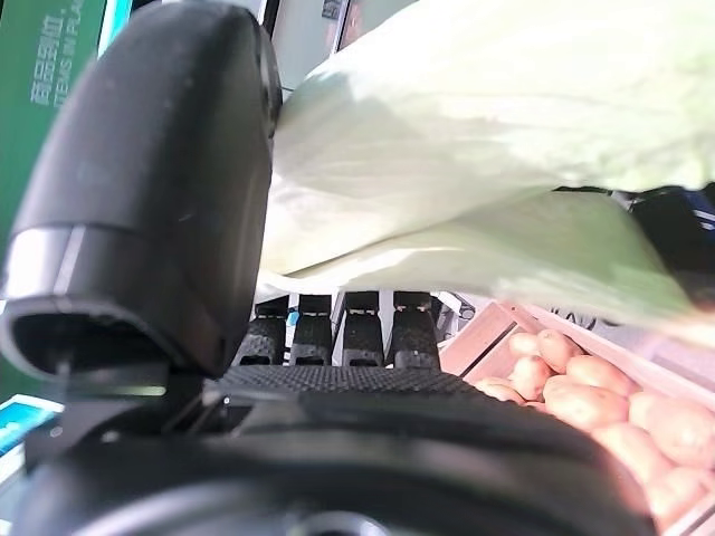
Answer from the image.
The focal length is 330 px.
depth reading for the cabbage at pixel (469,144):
9 cm.
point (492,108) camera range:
9 cm.
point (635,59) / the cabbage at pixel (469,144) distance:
4 cm.
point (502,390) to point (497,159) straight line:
58 cm.
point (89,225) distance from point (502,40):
10 cm.
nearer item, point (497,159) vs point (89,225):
Point (89,225).
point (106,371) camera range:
5 cm.
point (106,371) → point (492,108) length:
10 cm.
